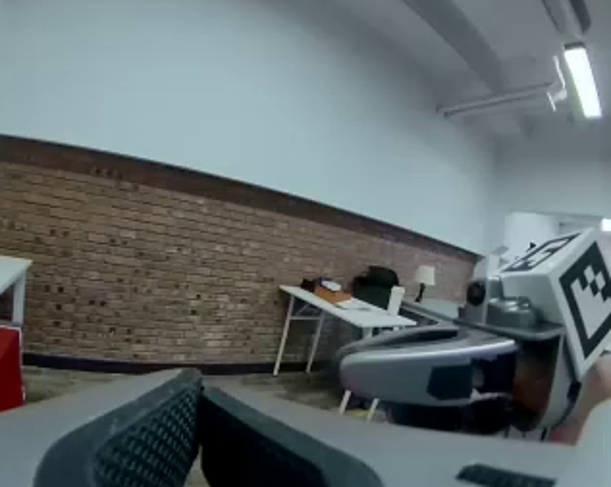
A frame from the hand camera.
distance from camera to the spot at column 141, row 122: 1.44 metres
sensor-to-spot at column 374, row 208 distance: 2.67 metres
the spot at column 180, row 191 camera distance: 1.75 metres
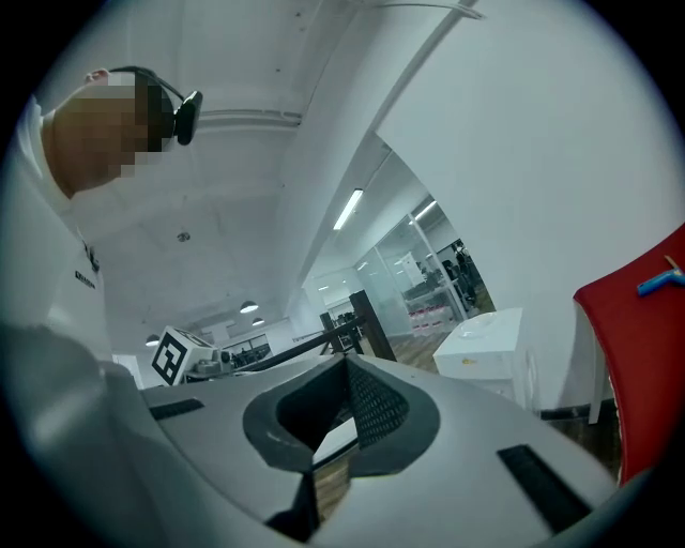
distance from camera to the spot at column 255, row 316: 5.67 metres
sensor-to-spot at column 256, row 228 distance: 3.32 metres
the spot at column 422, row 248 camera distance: 3.09 metres
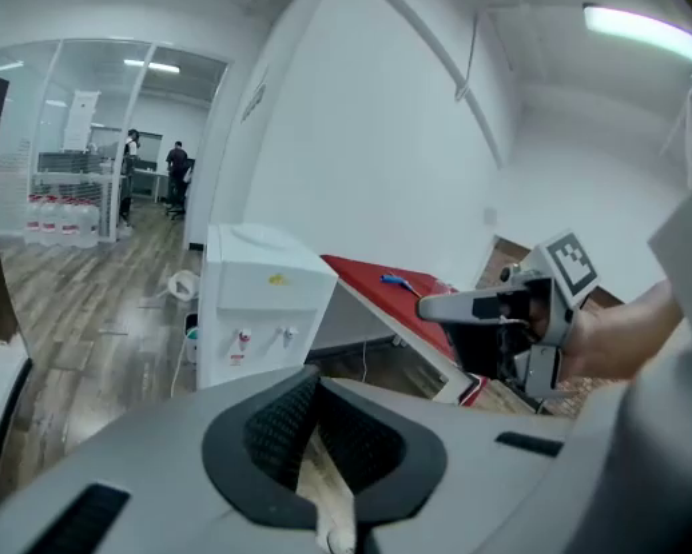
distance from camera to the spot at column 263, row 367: 0.52 metres
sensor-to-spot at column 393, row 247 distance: 1.29 metres
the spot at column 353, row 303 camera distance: 1.30 metres
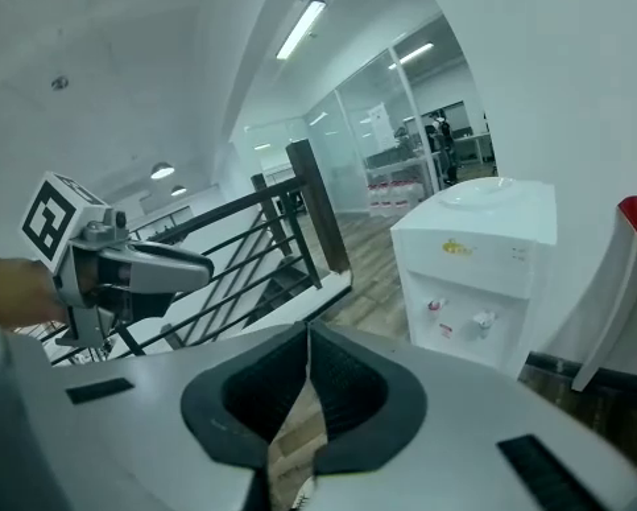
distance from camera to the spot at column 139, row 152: 3.46 metres
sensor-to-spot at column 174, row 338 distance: 2.28 metres
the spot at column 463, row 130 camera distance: 3.94 metres
